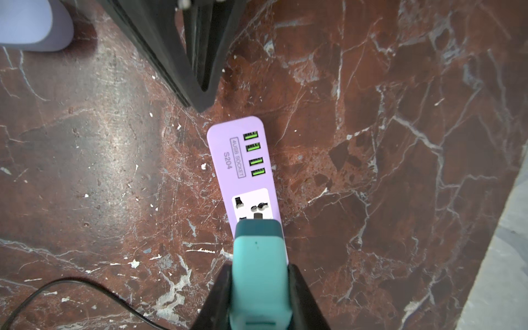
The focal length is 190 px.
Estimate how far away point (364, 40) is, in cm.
18.4
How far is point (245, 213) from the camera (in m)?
0.175
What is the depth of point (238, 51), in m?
0.170
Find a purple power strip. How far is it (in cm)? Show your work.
Pixel: (239, 179)
Edge pixels: (219, 182), (271, 169)
Apparent size = sqrt((271 - 219)**2 + (182 - 169)**2) = 54 px
True size ~ 4.8 cm
Distance from the camera = focal length * true size / apparent size = 190 * 4.8 / 54 = 16.9 cm
